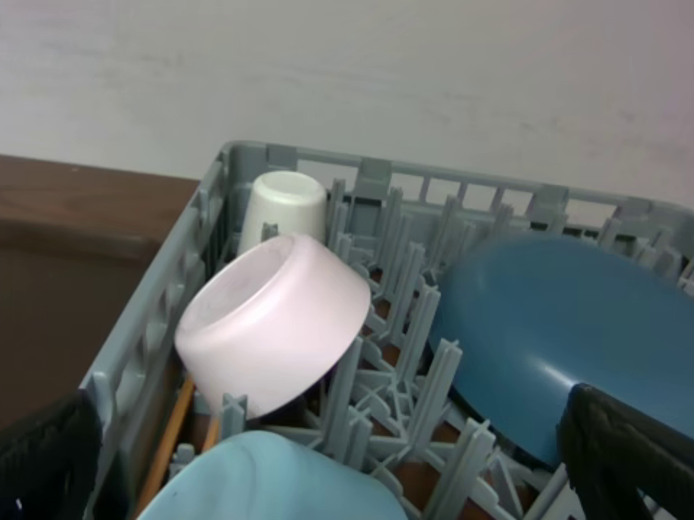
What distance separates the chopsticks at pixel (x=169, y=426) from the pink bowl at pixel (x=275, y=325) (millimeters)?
94 mm
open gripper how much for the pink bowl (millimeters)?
103 mm
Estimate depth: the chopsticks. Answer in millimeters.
259 mm
